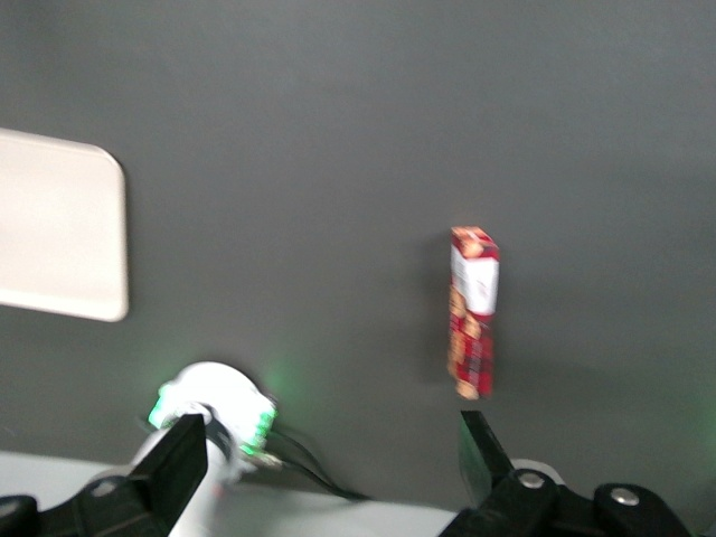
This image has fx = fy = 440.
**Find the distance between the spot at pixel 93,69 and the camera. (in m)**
That's 0.531 m.

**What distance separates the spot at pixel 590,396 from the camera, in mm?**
Somewhere near 650 mm.

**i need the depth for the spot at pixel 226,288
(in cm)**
Its depth is about 62.9 cm.

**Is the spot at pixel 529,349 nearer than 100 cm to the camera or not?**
Yes

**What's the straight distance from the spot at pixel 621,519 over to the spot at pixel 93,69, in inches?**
Just about 25.9 in.

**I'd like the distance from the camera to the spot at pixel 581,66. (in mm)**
I'd say 499 mm.

